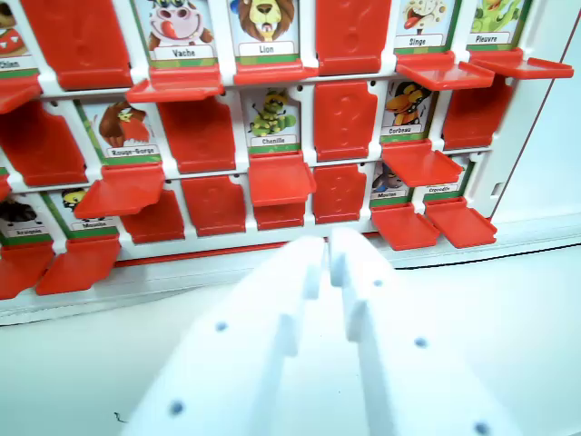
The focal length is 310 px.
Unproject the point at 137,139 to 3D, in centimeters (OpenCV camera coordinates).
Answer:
(-6.7, -2.9, 13.7)

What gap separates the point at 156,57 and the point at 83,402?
7.49 inches

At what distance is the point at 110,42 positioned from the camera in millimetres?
109

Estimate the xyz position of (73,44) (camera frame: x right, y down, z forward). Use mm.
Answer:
(-75, -55, 107)

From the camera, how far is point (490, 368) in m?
0.205

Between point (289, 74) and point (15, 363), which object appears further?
point (15, 363)

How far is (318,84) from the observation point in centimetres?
13.1

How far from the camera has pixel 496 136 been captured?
6.24 inches

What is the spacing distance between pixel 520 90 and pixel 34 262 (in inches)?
9.60

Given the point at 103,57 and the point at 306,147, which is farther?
the point at 306,147

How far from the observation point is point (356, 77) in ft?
0.427

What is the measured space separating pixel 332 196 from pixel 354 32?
0.252 feet

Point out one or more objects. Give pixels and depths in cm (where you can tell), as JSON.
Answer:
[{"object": "white tabletop", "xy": [526, 309], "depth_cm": 21.4}, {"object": "white game board", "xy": [536, 136]}]

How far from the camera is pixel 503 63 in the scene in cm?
12.3

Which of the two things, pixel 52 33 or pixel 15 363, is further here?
pixel 15 363

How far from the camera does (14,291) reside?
0.139 m

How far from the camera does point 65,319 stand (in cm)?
18.3
